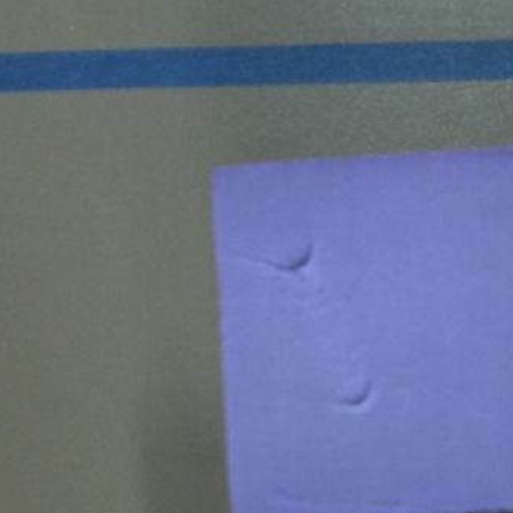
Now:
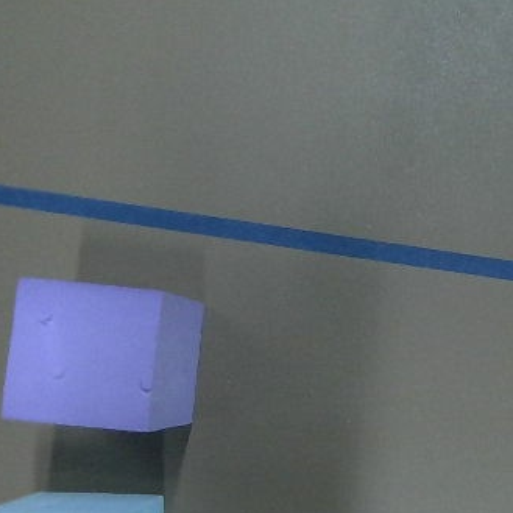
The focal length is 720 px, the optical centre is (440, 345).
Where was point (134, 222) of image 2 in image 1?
[369, 77]
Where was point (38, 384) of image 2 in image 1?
[308, 426]
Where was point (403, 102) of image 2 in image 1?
out of view
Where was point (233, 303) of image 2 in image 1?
out of view
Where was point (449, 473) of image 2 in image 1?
out of view
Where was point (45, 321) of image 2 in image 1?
[300, 266]
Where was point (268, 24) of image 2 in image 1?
out of view
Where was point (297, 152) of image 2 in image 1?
out of view
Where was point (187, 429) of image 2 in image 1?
out of view
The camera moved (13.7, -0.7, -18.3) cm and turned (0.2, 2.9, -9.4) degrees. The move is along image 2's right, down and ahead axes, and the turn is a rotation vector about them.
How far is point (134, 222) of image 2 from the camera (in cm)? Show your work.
In image 1: (369, 77)
Lens distortion: small
Without the rotation = (369, 77) rotated by (-0.2, -2.9, 9.4) degrees = (377, 68)
Parallax in x = 377 − 134 = 243 px
Pixels from centre = 377 − 440 = -63 px
Depth = (focal length × move right − pixels from centre × move ahead) ÷ parallax = (720 × 13.7 − (-63) × (-18.3)) ÷ 243 = (9864 − 1152.9) ÷ 243 = 8711.1 ÷ 243 = 35.8 cm
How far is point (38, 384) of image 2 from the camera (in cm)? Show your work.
In image 1: (308, 426)
Lens distortion: small
Without the rotation = (308, 426) rotated by (-0.2, -2.9, 9.4) degrees = (258, 404)
Parallax in x = 258 − 38 = 220 px
Pixels from centre = 258 − 440 = -182 px
Depth = (focal length × move right − pixels from centre × move ahead) ÷ parallax = (720 × 13.7 − (-182) × (-18.3)) ÷ 220 = (9864 − 3330.6) ÷ 220 = 6533.4 ÷ 220 = 29.7 cm
